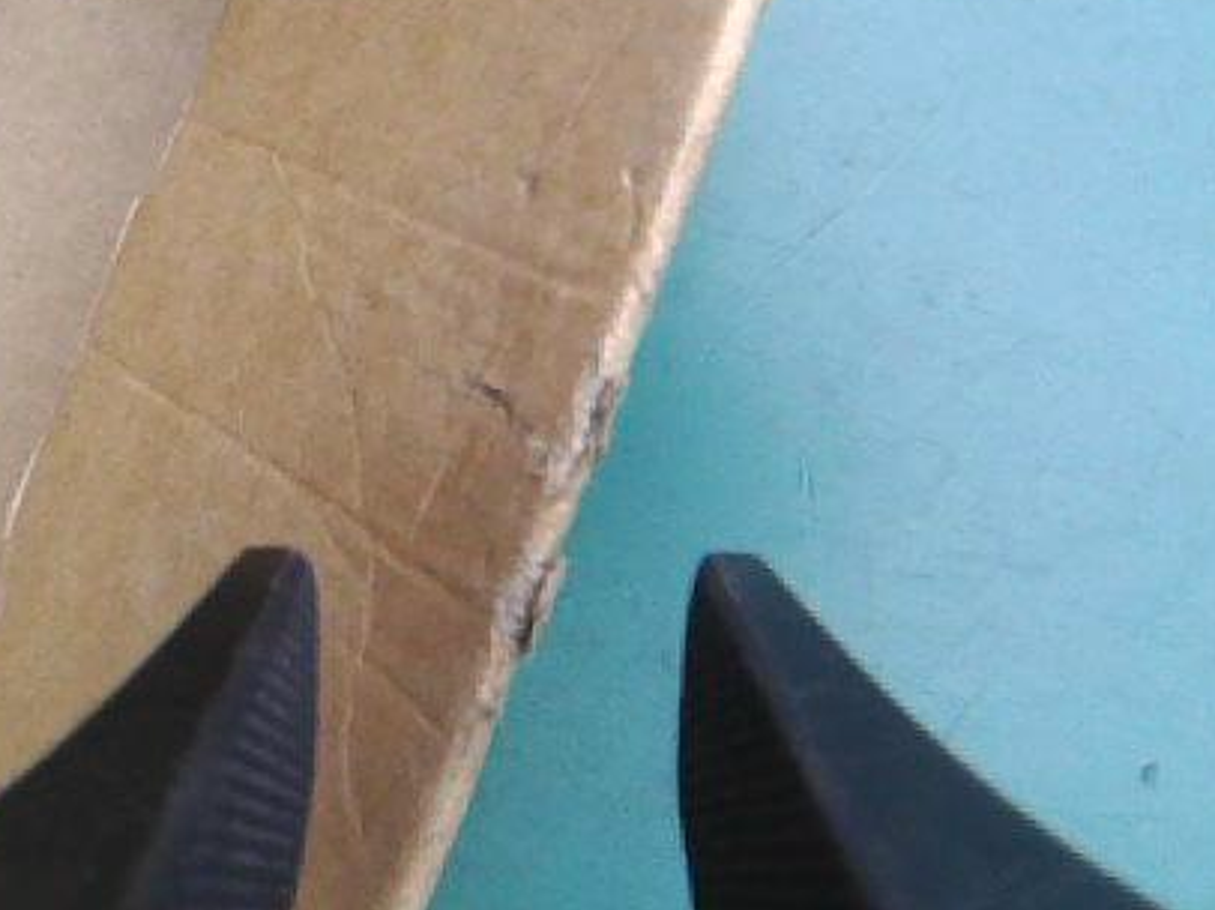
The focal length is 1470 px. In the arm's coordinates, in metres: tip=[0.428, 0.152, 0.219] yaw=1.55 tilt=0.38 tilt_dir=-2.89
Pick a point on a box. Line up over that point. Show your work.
Box: pixel (130, 70)
Spot straight below the gripper: (567, 458)
Gap right in the image ≈ -0.077 m
Gap up in the image ≈ 0.066 m
Image right, in the arm's axes = (cos(yaw), sin(yaw)) = (cos(1.55), sin(1.55)) = (0.021, 1.000)
Image up, in the arm's axes = (-sin(yaw), cos(yaw)) = (-1.000, 0.021)
Move = gap right × image right + gap up × image up = -0.077 × (0.021, 1.000) + 0.066 × (-1.000, 0.021) = (-0.068, -0.076) m
Goal = tip + move = (0.428, 0.152) + (-0.068, -0.076) = (0.360, 0.076) m
Distance to move = √((-0.068)² + (-0.076)²) = 0.102 m
Lined up to begin with (within 0.02 m)? 0.102 ≥ 0.02, so no
